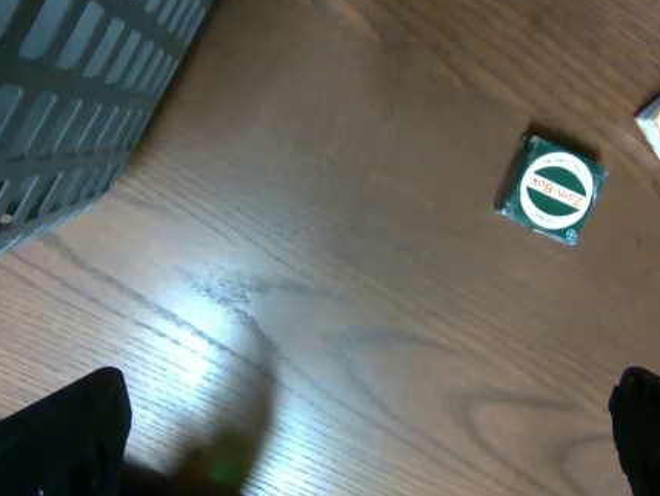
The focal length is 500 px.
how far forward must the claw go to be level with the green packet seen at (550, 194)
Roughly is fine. I'd say 26 centimetres.
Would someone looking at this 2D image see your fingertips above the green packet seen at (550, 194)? No.
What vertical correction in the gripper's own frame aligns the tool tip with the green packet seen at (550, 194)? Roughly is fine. Move 7 centimetres down.
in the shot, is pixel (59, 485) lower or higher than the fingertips Pixel (59, 485) is lower in the shot.
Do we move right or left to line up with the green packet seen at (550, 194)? It's right for the green packet seen at (550, 194).
